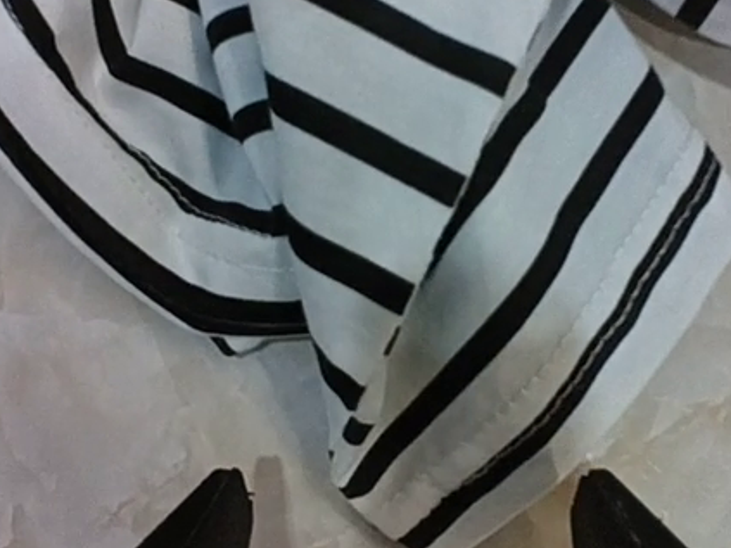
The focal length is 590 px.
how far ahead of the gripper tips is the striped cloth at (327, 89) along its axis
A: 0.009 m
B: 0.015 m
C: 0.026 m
C
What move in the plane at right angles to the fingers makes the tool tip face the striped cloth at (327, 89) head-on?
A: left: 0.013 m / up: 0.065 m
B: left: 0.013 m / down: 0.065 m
A
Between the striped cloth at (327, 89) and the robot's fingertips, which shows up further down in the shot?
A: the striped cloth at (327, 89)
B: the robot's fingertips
B
